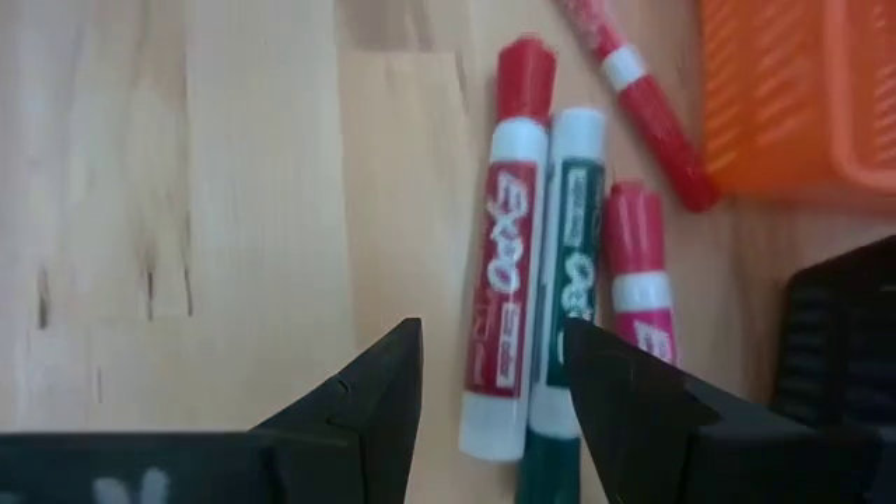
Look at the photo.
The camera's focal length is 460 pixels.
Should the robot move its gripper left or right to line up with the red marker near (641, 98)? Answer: right
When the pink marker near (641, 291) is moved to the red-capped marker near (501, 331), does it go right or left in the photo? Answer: left
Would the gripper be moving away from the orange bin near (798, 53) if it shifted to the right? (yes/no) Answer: no
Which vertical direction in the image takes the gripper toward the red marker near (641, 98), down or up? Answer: up
